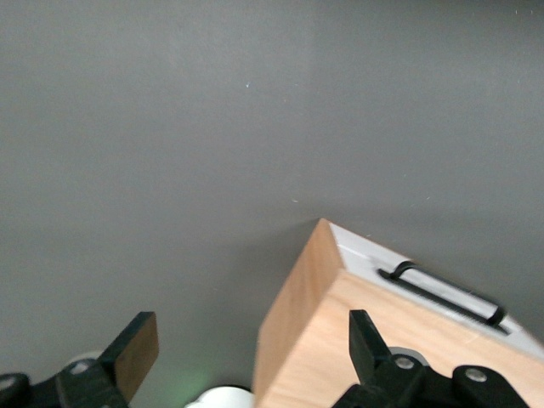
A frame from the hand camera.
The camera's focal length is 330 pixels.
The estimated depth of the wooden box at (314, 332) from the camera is 15.8 in.
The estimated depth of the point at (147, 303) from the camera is 25.4 in.
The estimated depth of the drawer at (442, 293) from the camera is 17.5 in.
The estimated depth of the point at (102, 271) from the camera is 24.8 in.
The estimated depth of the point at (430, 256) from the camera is 23.5 in.
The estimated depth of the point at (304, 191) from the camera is 22.6 in.
